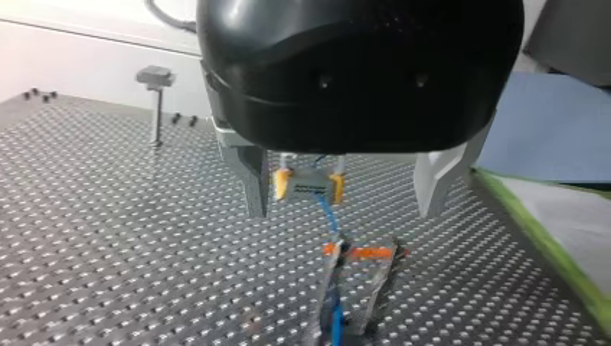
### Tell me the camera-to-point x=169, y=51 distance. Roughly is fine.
119 cm

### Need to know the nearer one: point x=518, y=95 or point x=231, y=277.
Point x=231, y=277

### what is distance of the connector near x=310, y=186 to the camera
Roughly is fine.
41 cm

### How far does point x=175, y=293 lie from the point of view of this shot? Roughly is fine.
37 cm

